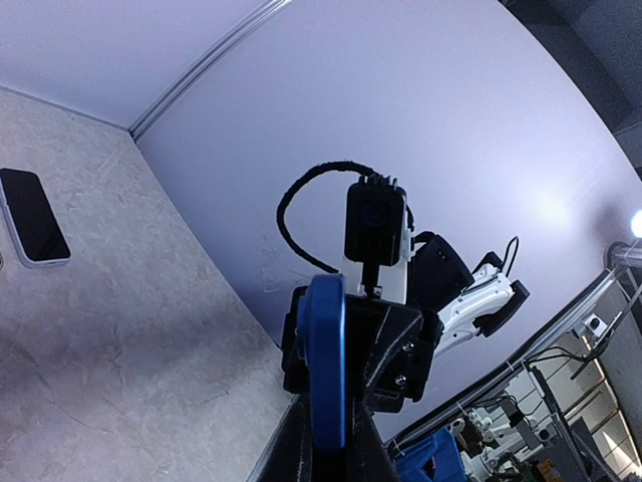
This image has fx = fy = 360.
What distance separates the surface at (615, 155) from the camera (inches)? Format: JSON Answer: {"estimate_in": 25.1}
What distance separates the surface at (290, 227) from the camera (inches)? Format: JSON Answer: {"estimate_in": 30.5}
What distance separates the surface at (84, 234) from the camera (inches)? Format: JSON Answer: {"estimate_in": 16.5}
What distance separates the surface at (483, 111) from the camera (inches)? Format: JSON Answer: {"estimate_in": 27.3}
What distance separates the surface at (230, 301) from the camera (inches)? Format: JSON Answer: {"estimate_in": 26.3}
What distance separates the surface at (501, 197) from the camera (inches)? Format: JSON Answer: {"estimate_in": 27.4}
